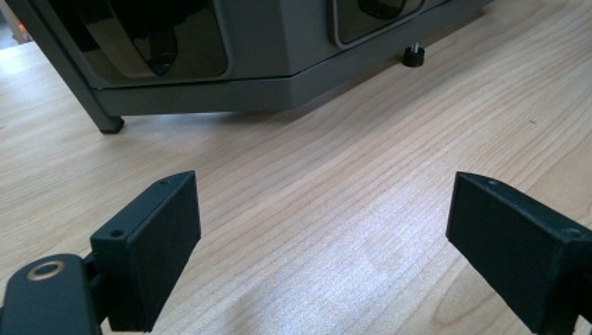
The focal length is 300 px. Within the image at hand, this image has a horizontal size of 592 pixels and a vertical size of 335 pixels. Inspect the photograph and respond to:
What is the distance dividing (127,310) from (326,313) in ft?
0.205

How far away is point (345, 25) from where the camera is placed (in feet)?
0.491

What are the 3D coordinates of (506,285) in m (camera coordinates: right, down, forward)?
(0.048, 0.027, 0.068)

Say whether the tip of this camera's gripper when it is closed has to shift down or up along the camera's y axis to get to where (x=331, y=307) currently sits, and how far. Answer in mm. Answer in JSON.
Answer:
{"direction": "down", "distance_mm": 41}

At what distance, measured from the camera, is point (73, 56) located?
153 mm

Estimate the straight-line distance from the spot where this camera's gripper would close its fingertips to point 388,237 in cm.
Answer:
3.5

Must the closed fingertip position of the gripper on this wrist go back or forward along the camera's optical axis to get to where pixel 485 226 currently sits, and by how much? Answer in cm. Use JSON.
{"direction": "back", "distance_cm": 4.0}

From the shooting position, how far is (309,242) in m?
0.122

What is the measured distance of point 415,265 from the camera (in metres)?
0.110

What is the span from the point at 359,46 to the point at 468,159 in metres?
0.083

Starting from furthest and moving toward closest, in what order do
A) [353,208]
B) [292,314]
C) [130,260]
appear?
[353,208]
[292,314]
[130,260]

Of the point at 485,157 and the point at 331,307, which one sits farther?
the point at 485,157

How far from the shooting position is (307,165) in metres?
0.153

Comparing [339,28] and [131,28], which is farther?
[339,28]

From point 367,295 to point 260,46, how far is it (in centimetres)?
11.3

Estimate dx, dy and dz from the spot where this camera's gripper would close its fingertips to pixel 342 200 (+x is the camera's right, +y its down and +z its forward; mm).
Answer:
(11, 8, 23)

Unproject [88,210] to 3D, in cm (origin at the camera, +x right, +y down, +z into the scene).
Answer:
(-9.9, 2.1, 14.5)

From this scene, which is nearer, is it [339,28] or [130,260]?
[130,260]

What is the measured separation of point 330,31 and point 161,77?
8.7 cm

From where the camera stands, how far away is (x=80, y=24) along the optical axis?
0.136m

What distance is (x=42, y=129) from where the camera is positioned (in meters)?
0.202

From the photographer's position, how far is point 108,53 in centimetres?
12.6

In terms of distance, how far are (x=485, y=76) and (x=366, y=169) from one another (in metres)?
0.118

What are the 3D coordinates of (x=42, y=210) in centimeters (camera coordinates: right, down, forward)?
(-12.4, 2.1, 14.7)

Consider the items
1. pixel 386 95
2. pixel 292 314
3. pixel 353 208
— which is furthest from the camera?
pixel 386 95

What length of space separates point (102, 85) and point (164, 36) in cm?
5.8

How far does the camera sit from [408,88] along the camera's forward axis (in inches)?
7.63
